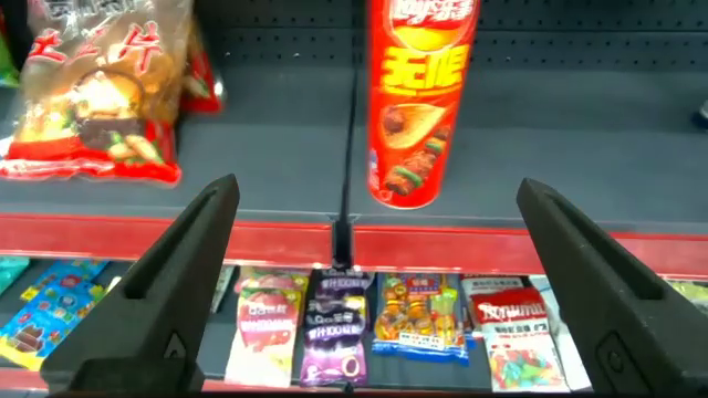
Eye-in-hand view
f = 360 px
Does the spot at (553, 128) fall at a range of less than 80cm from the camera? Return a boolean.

True

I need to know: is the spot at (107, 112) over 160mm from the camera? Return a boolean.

True

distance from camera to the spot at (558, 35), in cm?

Around 46.5cm

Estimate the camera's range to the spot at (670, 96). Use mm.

Around 444mm

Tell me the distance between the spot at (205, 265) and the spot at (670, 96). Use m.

Around 0.574m

